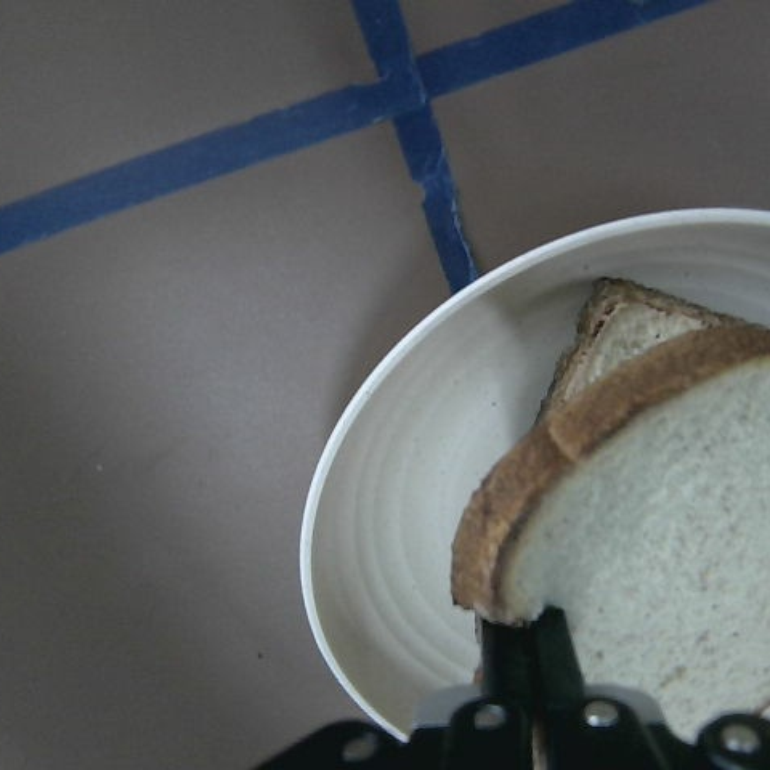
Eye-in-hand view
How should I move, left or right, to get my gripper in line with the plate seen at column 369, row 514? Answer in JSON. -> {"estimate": "left"}
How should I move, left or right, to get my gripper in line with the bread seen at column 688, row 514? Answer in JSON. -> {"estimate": "right"}
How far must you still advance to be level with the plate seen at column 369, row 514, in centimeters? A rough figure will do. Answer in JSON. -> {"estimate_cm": 6}
